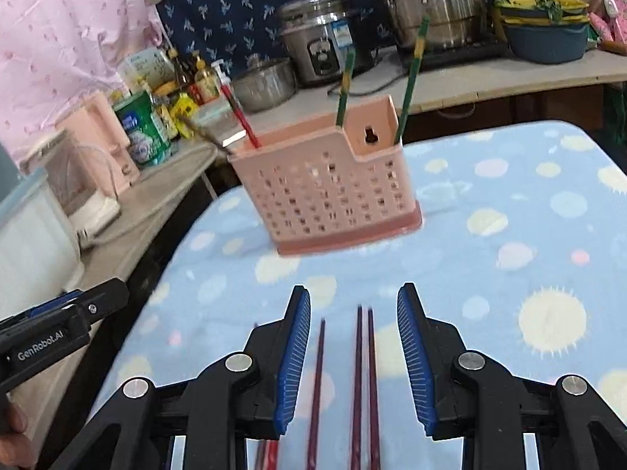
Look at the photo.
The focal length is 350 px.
**Question:** A caption banner slides in from one edge of the photo. From which edge, top or bottom, must it come to cover the dark red chopstick at (x=374, y=394) before the green chopstick at (x=421, y=45)?
1) top
2) bottom
**Answer:** 2

**Question:** Cropping away the half of the image without the green chopstick at (x=421, y=45), which half would be kept, left or right?
1) left
2) right
**Answer:** 2

